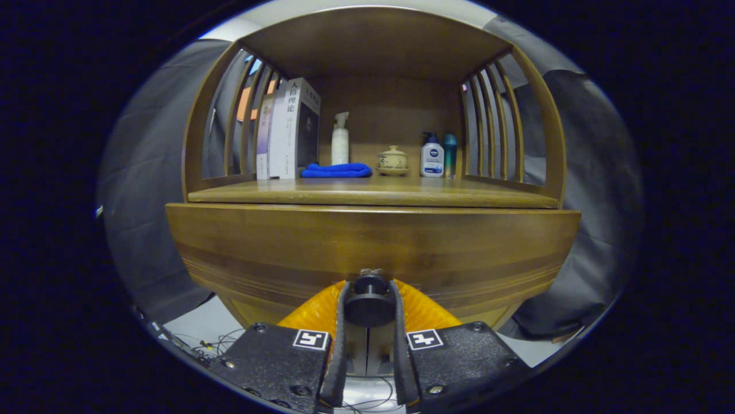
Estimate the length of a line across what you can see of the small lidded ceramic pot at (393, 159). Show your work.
Actual span: about 6.9 cm
Edges: (378, 160), (407, 160)
Apparent span = 407 - 378 = 29 px
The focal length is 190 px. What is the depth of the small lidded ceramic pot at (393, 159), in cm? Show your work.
Depth = focal length * actual span / apparent span = 190 * 6.9 / 29 = 45.2 cm
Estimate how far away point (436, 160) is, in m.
0.47
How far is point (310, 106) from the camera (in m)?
0.38
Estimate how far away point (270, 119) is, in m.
0.32
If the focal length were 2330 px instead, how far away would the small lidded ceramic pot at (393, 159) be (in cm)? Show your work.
Depth = focal length * actual span / apparent span = 2330 * 6.9 / 29 = 554.4 cm
